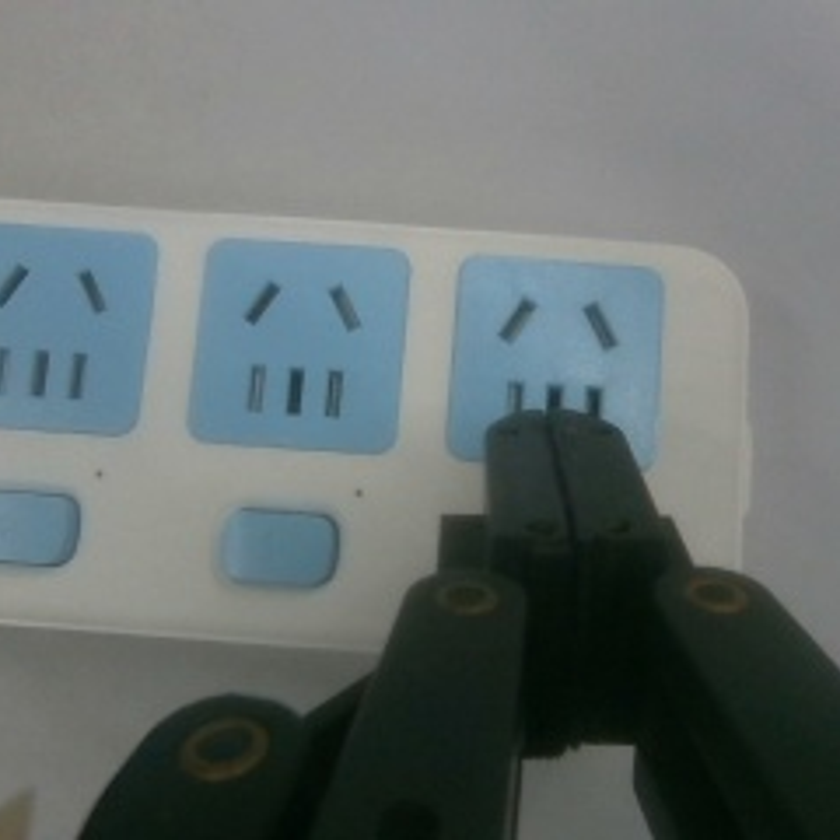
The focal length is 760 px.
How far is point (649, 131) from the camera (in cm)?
16.2
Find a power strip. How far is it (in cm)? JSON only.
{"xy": [110, 418], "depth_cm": 12.3}
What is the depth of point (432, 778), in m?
0.051
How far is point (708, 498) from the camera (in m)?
0.124
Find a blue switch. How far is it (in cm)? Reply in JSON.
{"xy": [19, 523], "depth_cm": 12.0}
